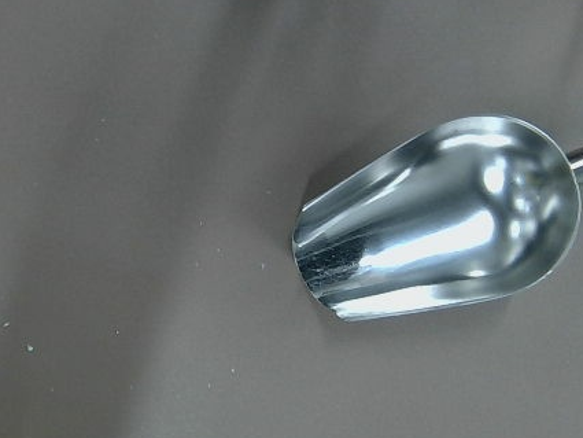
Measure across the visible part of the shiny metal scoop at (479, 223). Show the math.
True size ≈ 9.9 cm
Edges: (463, 119), (491, 298)
Size in the image = √((491 − 463)² + (298 − 119)²) = 181 px
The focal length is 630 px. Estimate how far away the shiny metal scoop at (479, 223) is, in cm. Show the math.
Depth = focal length × true size ÷ size in the image = 630 × 9.9 ÷ 181 = 34.5 cm
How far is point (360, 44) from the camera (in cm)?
37.0
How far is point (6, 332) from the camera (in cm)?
36.7
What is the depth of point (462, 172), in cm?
34.6
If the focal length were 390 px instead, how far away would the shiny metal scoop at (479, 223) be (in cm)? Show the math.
Depth = focal length × true size ÷ size in the image = 390 × 9.9 ÷ 181 = 21.3 cm
